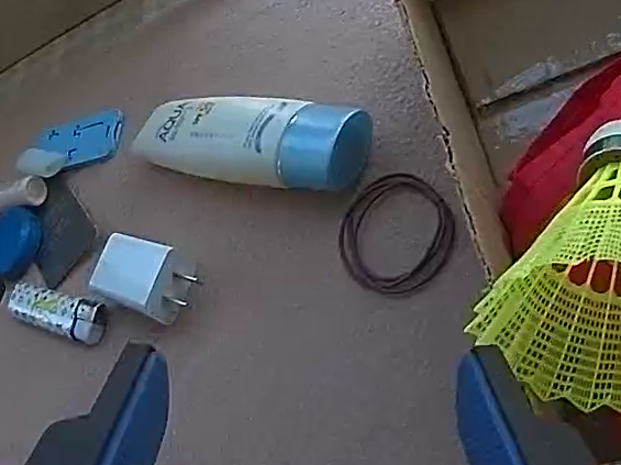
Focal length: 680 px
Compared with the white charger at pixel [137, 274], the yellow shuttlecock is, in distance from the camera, closer.
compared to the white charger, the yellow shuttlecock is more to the right in this shot.
